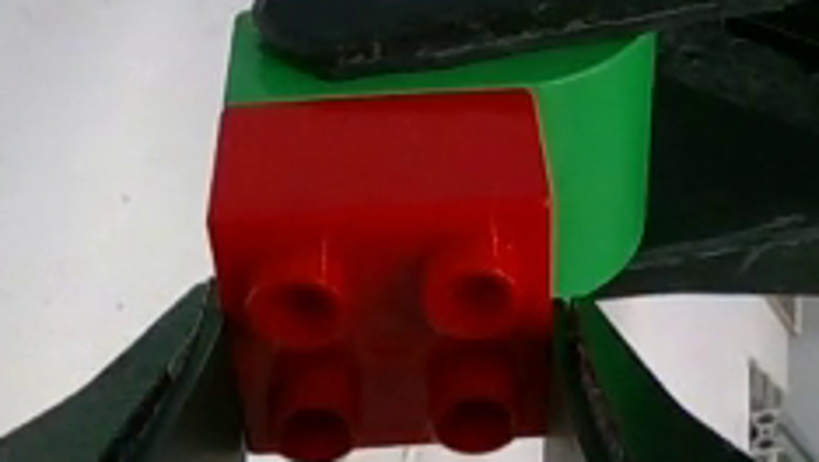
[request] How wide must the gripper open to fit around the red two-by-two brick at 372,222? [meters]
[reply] Probably around 0.031 m.
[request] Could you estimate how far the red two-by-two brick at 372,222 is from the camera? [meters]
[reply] The camera is 0.125 m from the red two-by-two brick at 372,222.
